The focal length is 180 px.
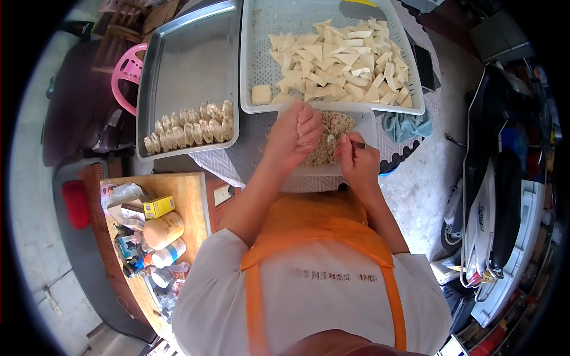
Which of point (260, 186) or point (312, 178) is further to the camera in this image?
point (312, 178)

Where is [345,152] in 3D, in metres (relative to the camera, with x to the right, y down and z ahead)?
(0.098, -0.061, 0.300)

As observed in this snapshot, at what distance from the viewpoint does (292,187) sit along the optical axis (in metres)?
0.44

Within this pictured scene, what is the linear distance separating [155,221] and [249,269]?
1.559 ft

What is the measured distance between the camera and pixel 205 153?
0.43 m

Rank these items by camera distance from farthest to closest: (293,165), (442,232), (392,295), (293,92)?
(442,232) → (293,92) → (293,165) → (392,295)

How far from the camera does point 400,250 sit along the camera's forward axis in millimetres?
337

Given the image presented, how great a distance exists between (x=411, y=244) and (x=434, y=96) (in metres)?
1.21

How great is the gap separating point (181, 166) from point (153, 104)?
2.720 ft

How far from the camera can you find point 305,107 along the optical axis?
0.27 meters

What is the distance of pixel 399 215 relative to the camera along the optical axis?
1122 mm

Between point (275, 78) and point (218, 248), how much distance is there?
395mm

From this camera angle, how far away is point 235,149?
1.417ft

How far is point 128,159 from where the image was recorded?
1029mm

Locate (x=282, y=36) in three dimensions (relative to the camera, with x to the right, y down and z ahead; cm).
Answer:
(-1.4, -37.2, 33.6)

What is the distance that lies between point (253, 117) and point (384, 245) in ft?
1.27

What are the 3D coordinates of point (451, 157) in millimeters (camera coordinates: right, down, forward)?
(1287, -240, 991)

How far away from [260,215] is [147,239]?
46.1cm

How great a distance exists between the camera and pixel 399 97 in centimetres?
36.9

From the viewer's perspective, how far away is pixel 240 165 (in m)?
0.44

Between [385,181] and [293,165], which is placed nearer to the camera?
[293,165]

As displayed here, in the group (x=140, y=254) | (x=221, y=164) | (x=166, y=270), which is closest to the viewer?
(x=221, y=164)
